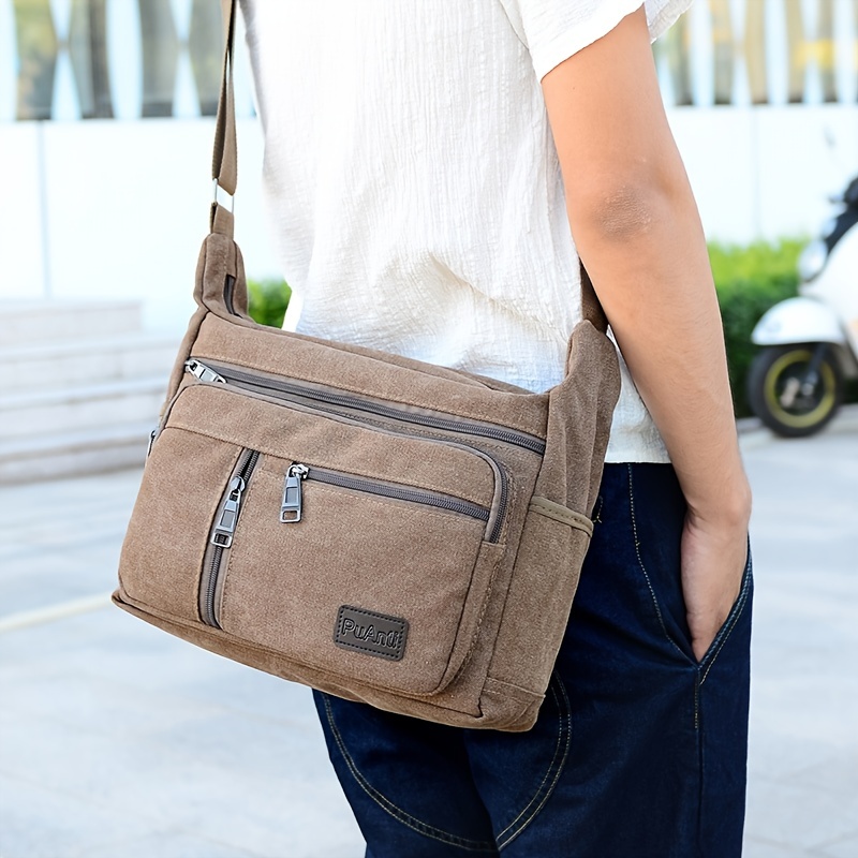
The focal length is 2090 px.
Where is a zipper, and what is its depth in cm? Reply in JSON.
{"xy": [361, 403], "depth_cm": 150.0}
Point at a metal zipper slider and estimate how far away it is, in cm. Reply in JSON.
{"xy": [228, 515], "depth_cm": 148.7}
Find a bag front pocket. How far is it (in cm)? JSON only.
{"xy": [340, 541], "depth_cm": 144.9}
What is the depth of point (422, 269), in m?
1.507
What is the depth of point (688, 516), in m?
1.520
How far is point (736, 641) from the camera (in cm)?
152.9
